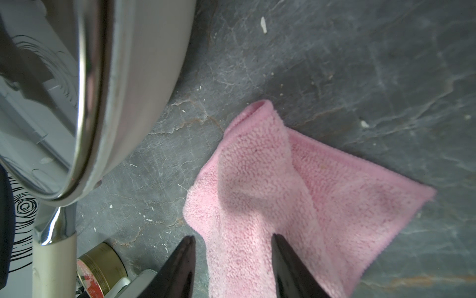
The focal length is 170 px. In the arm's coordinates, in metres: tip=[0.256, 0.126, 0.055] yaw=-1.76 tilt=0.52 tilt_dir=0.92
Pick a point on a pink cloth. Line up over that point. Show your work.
Pink cloth: at (333, 211)
Where the gripper would land: (245, 226)
Error right in the image ≈ 0.050 m
Error up in the image ≈ 0.010 m
Image right, in the arm's axes = (cos(yaw), sin(yaw)) = (cos(-1.76), sin(-1.76)) = (-0.188, -0.982)
Image up, in the arm's axes = (-sin(yaw), cos(yaw)) = (0.982, -0.188)
Move = error right × image right + error up × image up = 0.050 × (-0.188, -0.982) + 0.010 × (0.982, -0.188) = (0.000, -0.051) m
New position = tip + move = (0.256, 0.126) + (0.000, -0.051) = (0.256, 0.075) m
Distance to move = √(0.000² + (-0.051)²) = 0.051 m
Lined up already (within 0.02 m)? 0.051 ≥ 0.02, so no
